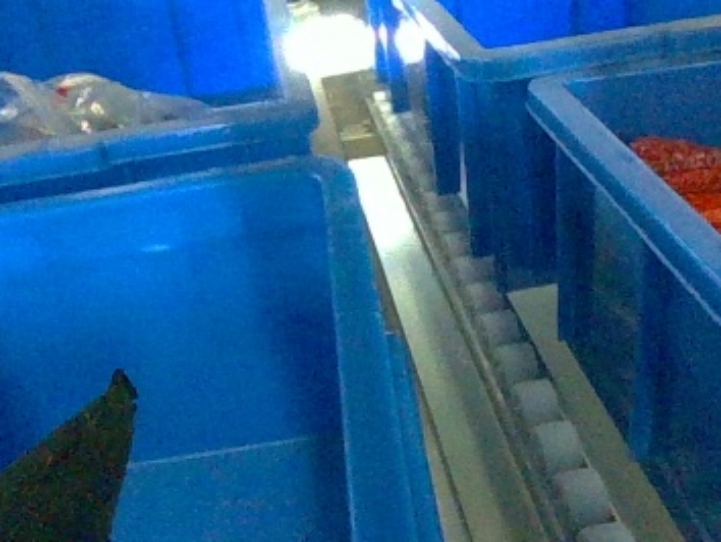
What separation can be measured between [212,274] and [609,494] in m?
0.23

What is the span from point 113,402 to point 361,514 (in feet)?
0.40

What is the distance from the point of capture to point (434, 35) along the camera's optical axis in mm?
529

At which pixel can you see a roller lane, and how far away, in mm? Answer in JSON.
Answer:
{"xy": [565, 481], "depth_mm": 435}

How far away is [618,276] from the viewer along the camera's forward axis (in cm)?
39.9

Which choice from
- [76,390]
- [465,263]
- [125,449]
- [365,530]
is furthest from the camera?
[465,263]

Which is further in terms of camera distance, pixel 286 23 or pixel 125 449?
pixel 286 23

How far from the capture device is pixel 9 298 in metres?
0.37

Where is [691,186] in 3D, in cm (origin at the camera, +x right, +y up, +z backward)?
(20.0, 5.1, -48.5)

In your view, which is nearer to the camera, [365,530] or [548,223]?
[365,530]

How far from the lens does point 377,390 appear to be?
0.25 metres

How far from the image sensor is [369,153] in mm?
854

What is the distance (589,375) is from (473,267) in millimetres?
142

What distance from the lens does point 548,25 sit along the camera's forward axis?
981 mm

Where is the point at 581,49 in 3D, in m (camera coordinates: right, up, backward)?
(0.135, 0.135, -0.488)

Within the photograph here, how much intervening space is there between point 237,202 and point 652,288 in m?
0.19

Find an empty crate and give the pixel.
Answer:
(626, 11)

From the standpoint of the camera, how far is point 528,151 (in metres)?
0.51

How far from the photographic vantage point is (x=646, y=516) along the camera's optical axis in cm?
40.3
